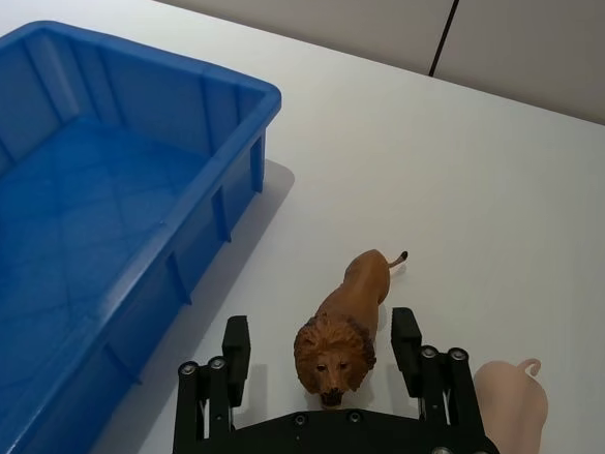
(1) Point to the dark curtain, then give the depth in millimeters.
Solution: Dark curtain not found.
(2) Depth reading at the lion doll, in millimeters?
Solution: Approx. 170 mm.
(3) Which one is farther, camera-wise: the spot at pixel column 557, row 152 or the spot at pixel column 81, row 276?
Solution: The spot at pixel column 557, row 152.
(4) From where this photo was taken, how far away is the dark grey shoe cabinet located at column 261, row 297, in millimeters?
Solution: Not found.
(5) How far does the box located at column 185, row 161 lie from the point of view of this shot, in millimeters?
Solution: Approx. 296 mm.
